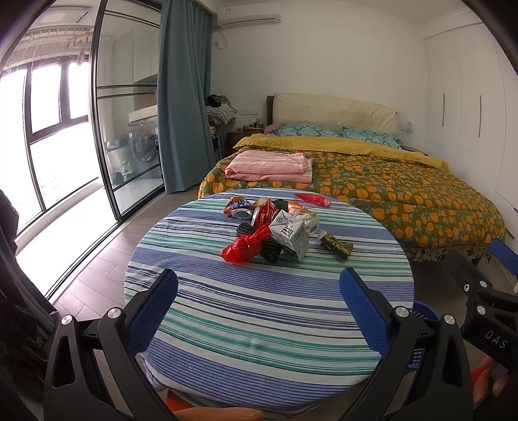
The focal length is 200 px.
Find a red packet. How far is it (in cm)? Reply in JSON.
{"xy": [312, 200], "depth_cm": 61.5}
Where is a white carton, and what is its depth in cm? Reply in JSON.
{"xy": [289, 234], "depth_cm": 30.8}
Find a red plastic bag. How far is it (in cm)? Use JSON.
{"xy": [241, 249], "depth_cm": 37.0}
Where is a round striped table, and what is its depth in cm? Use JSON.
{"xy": [268, 311], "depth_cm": 29.6}
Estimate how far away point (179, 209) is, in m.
0.605
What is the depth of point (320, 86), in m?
2.054
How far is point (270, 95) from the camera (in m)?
2.270
